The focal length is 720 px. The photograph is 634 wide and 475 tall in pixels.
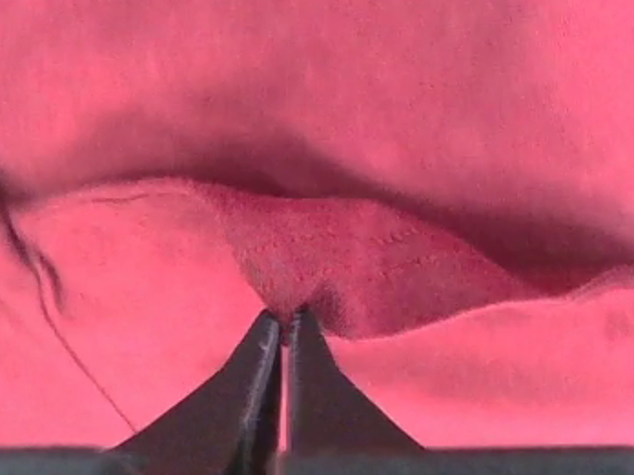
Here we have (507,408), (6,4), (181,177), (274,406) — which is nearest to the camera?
(274,406)

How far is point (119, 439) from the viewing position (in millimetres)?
218

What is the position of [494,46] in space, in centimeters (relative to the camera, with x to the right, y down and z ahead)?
(3.8, -4.1, 15.3)

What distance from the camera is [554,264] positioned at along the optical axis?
18.4 centimetres

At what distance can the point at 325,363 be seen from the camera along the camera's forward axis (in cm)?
11.3

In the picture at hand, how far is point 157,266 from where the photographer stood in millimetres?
181

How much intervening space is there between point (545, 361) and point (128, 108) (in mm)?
127

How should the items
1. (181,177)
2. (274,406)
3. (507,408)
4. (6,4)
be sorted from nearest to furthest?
(274,406) < (6,4) < (181,177) < (507,408)

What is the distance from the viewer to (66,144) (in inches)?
6.50

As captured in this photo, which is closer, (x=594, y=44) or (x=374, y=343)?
(x=594, y=44)

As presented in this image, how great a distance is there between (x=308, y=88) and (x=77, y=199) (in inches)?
2.40

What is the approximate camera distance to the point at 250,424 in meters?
0.088

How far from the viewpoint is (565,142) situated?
0.166 metres

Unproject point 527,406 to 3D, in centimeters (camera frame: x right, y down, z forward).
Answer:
(5.9, 4.8, 20.2)

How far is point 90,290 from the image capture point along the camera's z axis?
0.186 metres

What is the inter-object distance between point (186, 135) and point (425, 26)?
58 mm

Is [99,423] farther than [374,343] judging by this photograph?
Yes

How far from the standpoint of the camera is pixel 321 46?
0.501 ft

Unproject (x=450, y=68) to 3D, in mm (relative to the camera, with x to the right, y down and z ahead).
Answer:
(29, -37, 156)

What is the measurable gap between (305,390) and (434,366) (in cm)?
10.2

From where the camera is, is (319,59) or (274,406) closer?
(274,406)

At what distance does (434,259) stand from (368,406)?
0.258ft

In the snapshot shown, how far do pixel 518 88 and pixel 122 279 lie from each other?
10.7 cm
